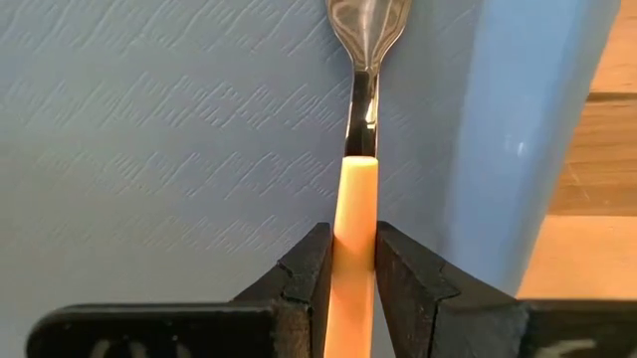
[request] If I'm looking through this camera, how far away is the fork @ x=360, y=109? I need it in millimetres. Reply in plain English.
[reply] It's roughly 96 millimeters from the lens.
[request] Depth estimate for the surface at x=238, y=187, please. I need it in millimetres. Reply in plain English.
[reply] 111 millimeters from the camera.
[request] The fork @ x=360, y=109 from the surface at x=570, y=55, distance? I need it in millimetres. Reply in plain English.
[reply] approx 53 millimeters
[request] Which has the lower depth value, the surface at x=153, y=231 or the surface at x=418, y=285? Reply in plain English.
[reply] The surface at x=418, y=285 is nearer.
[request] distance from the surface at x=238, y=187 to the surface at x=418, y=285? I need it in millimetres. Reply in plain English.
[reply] My estimate is 69 millimeters.
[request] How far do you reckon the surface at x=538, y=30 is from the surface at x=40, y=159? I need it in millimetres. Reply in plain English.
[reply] Around 154 millimeters.
